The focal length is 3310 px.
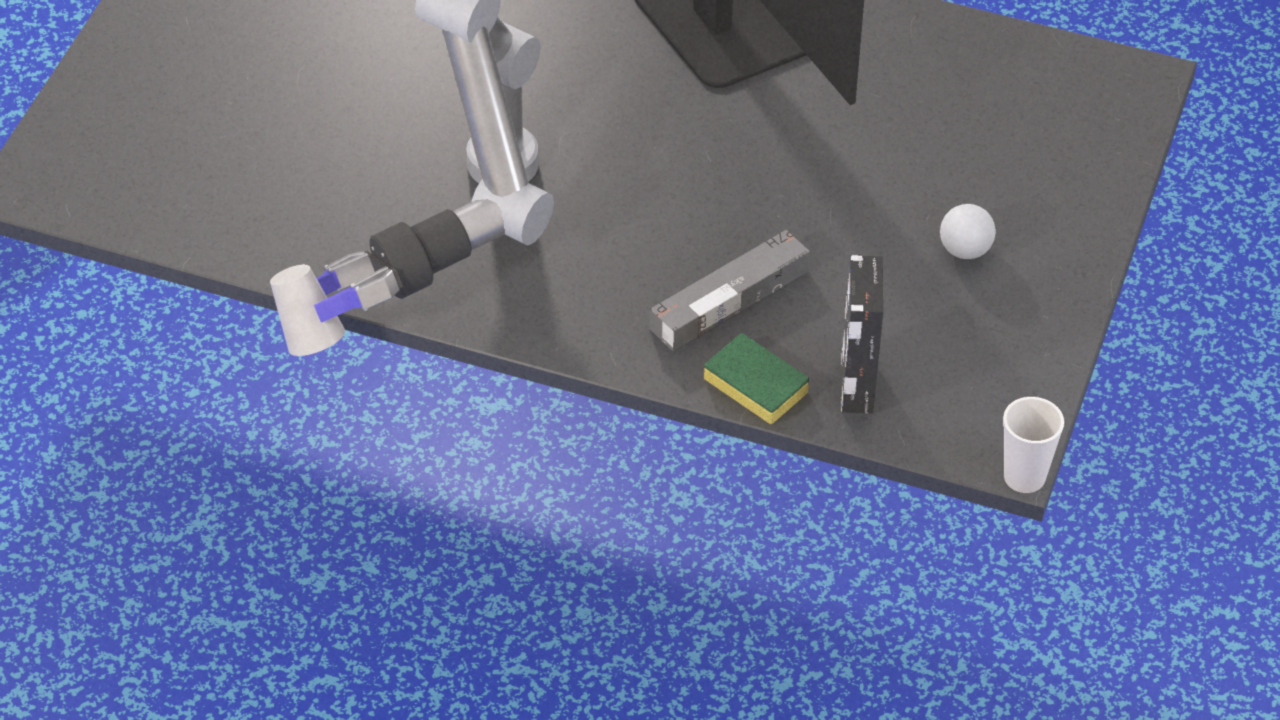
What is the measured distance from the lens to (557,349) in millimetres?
3929

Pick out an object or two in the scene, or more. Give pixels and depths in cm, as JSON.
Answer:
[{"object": "cup", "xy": [1030, 442], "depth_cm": 371.1}]

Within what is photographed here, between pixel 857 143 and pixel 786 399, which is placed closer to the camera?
pixel 786 399

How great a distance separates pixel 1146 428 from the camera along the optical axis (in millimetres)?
4839

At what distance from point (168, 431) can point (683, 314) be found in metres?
1.171

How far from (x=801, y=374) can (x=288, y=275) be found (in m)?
0.607

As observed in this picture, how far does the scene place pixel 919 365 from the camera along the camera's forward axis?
3.919 metres

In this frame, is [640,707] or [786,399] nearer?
[786,399]

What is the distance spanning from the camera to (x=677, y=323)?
153.88 inches

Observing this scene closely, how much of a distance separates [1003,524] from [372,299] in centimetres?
127.4

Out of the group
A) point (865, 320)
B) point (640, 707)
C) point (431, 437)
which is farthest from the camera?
point (431, 437)

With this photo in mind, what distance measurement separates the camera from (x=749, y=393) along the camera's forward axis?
385.3cm

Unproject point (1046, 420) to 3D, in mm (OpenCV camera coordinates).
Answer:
(462, 69, 3766)

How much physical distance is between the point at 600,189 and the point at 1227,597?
1.160 metres

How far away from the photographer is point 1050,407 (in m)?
3.750

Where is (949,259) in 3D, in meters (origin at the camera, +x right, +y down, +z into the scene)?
(0.376, -0.122, 4.030)

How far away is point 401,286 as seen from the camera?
3.817m

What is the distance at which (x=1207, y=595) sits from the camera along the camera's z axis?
182.74 inches
